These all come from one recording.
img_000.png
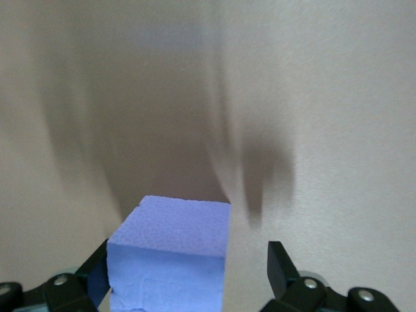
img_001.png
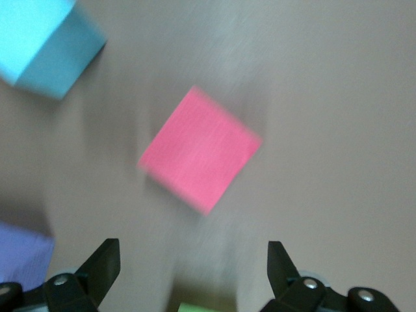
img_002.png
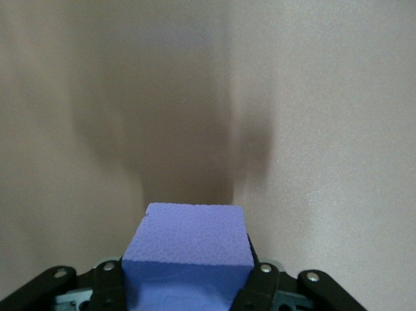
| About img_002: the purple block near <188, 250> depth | 4.7 inches |
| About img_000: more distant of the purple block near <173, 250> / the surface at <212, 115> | the surface at <212, 115> |
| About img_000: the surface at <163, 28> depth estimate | 5.8 inches |
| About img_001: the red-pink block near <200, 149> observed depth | 6.6 inches |
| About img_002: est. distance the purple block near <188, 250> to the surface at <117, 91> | 4.9 inches |
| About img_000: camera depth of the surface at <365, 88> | 5.6 inches |
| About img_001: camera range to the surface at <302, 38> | 8.7 inches |
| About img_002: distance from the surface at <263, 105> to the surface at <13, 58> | 7.4 inches |
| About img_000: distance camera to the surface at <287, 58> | 5.6 inches |
